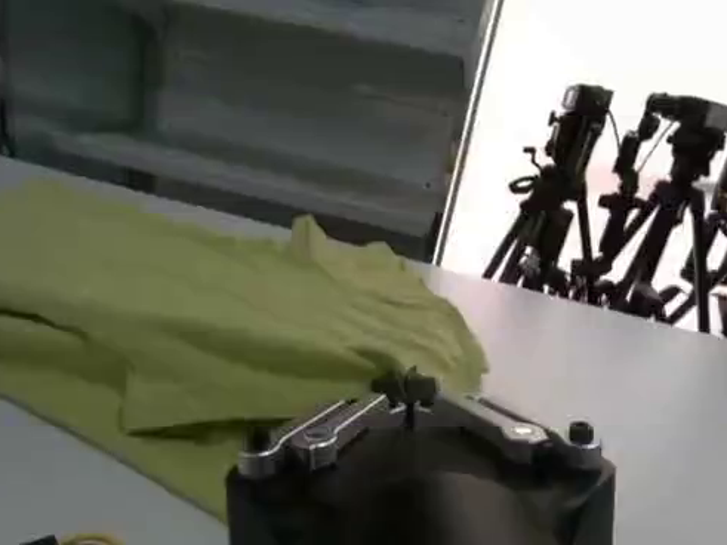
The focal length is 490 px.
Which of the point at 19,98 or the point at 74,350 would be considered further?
the point at 19,98

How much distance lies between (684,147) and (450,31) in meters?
0.57

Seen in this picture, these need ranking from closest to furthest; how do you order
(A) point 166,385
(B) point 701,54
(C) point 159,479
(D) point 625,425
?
(C) point 159,479 < (A) point 166,385 < (D) point 625,425 < (B) point 701,54

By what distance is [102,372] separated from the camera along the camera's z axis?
0.907 feet

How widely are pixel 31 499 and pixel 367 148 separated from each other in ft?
4.10

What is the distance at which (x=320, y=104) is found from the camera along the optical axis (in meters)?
1.36

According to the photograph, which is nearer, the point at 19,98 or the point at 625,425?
the point at 625,425

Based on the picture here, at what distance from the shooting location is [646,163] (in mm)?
1172

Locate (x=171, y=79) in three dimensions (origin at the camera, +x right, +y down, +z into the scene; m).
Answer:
(-0.548, -0.551, 1.439)

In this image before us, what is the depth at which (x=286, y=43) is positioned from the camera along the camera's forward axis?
1.33m

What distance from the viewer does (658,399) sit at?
36.0cm

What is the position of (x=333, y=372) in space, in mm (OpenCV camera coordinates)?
(-17, 60, 297)

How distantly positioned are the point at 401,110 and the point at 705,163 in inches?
28.64

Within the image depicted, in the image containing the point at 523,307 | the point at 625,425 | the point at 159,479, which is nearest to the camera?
the point at 159,479

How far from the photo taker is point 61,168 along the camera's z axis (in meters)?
1.24

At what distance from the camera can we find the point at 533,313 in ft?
1.57

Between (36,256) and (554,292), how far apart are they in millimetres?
948

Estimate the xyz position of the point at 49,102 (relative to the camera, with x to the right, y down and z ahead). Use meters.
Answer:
(-0.714, -0.386, 1.160)

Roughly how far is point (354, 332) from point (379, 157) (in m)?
1.05

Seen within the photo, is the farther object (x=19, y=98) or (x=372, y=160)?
(x=372, y=160)

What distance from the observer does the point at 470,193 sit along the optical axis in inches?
56.27

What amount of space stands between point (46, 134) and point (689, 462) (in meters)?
1.35

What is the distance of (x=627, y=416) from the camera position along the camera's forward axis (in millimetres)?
329
